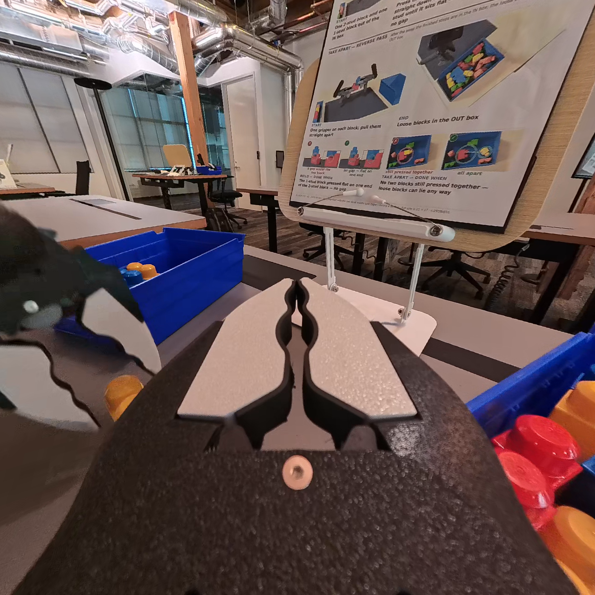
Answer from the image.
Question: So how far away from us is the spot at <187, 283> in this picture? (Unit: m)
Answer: 0.383 metres.

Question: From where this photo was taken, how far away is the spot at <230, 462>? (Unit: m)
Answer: 0.051 metres.

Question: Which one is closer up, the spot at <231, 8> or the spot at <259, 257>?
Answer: The spot at <259, 257>.

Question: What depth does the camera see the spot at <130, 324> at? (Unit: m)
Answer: 0.202 metres.

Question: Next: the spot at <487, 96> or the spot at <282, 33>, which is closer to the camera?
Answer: The spot at <487, 96>.

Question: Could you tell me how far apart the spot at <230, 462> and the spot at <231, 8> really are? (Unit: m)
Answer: 5.884 metres.

